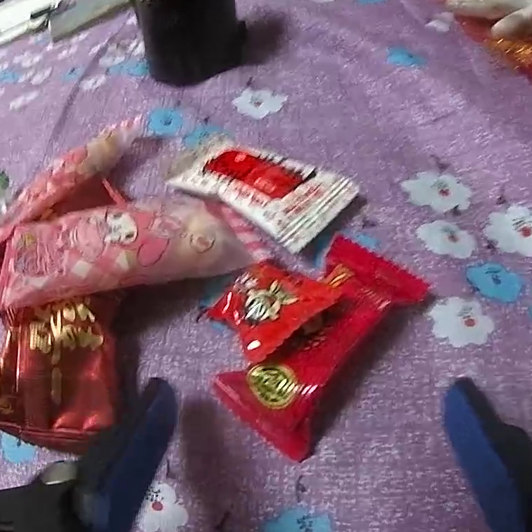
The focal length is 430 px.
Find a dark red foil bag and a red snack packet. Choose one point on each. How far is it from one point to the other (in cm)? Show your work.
Dark red foil bag: at (53, 383), depth ≈ 11.3 cm
Red snack packet: at (276, 395), depth ≈ 11.3 cm
Difference across the image ≈ 7.0 cm
Depth difference = 11.3 - 11.3 = 0.0 cm
Straight-line distance = √(difference across the image² + depth difference²) = √(7.0² + 0.0²) = 7.0 cm
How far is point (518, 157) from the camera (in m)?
0.163
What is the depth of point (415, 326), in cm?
13.8
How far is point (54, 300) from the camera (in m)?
0.117
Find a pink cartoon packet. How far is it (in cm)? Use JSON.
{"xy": [159, 240], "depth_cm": 13.3}
